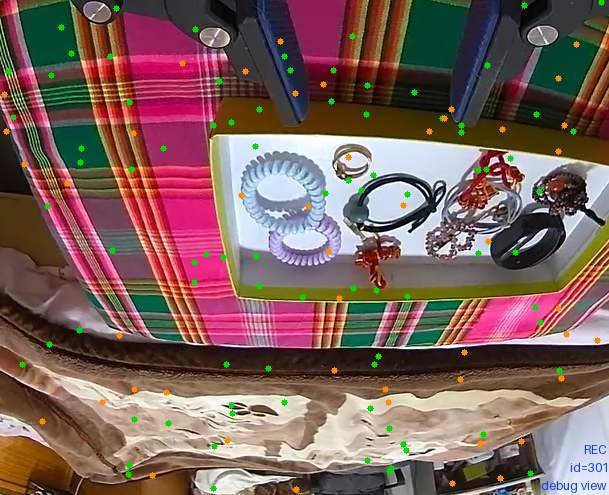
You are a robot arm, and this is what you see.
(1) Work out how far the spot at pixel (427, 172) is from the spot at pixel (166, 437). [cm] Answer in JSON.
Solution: {"value_cm": 133.5}
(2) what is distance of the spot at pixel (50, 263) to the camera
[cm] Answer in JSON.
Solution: {"value_cm": 58.2}
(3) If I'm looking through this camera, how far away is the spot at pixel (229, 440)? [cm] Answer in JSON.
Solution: {"value_cm": 122.1}
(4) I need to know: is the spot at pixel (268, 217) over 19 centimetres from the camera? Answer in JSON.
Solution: {"value": true}
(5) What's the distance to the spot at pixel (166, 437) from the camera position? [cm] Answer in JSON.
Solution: {"value_cm": 123.6}
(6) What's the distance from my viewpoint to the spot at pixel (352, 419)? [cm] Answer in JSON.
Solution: {"value_cm": 95.1}
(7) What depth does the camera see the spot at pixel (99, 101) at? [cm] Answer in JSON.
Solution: {"value_cm": 20.5}
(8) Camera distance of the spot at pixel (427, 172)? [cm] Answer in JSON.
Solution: {"value_cm": 24.3}
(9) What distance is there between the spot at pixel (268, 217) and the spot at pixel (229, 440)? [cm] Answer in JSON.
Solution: {"value_cm": 117.6}
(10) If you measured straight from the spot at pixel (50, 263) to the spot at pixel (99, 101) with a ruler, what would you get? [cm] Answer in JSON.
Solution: {"value_cm": 49.5}
